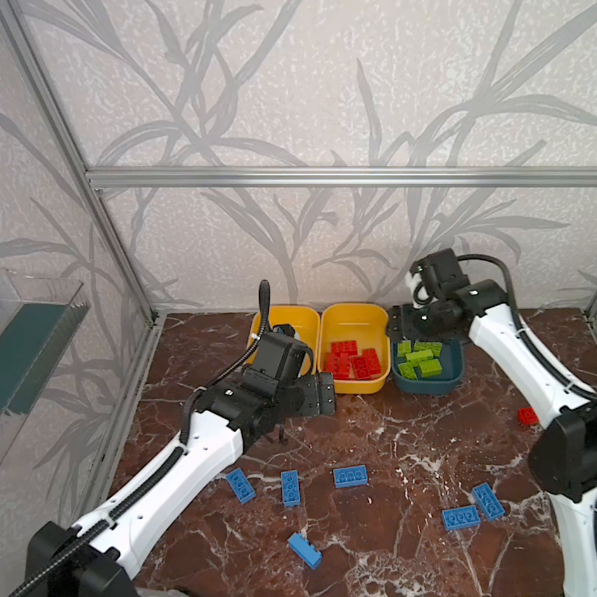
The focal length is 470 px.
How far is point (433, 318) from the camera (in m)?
0.772
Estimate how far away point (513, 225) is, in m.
1.081
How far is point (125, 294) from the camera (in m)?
1.160
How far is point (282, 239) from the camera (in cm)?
110.5
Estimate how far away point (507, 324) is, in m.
0.639
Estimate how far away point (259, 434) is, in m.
0.571
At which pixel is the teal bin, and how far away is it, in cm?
(441, 385), 108.0 cm
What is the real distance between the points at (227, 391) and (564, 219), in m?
0.885
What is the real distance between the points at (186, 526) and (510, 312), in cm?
69.5
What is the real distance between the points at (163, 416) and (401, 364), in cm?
55.1
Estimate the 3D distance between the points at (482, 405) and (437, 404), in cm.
10.1
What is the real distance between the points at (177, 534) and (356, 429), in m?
0.404
